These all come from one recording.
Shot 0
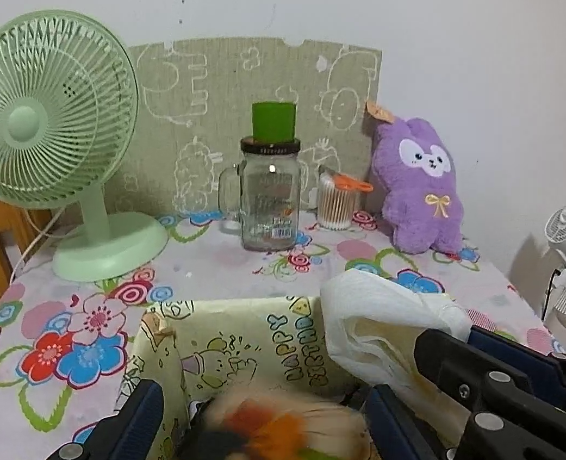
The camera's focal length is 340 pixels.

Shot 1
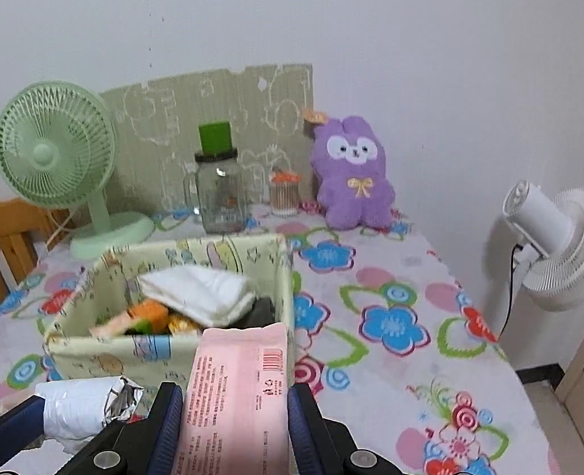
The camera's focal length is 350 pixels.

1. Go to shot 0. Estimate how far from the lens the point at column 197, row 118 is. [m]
roughly 0.489 meters
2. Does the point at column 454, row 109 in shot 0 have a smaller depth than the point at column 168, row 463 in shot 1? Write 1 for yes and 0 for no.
0
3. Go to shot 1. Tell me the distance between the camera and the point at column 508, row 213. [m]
roughly 0.641 meters
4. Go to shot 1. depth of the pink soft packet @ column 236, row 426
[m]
roughly 0.103 meters
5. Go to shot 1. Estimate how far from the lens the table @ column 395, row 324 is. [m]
roughly 0.376 meters
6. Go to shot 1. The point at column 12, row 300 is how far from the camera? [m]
roughly 0.435 meters
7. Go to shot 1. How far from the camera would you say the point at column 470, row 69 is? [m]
roughly 0.631 meters
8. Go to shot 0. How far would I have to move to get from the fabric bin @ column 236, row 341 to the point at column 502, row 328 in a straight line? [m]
roughly 0.315 meters
